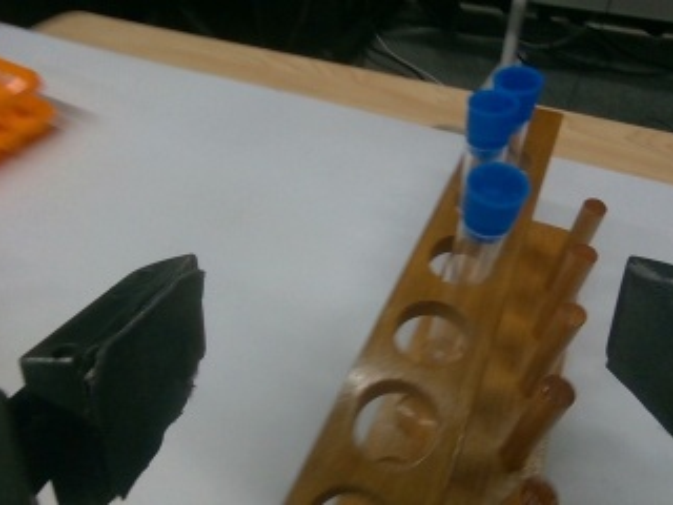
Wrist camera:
**Question:** Camera distance of the surface at x=364, y=66?
**Answer:** around 1709 millimeters

**Question:** Which is the more faraway one, the surface at x=503, y=57 or the surface at x=112, y=179?
**Answer:** the surface at x=503, y=57

**Question:** How far does the surface at x=383, y=198 sit from the surface at x=76, y=123?
**Answer:** around 277 millimeters

**Question:** Could you estimate how far the surface at x=383, y=198 is from the camera?
**Answer:** around 301 millimeters

**Question:** Which is nearest the camera out of the surface at x=648, y=114 and the surface at x=381, y=434?
**Answer:** the surface at x=381, y=434

**Question:** how far the surface at x=381, y=434 from the surface at x=648, y=114
**Answer:** around 1624 millimeters

**Question:** What's the camera's distance to the surface at x=76, y=123?
**Answer:** around 394 millimeters

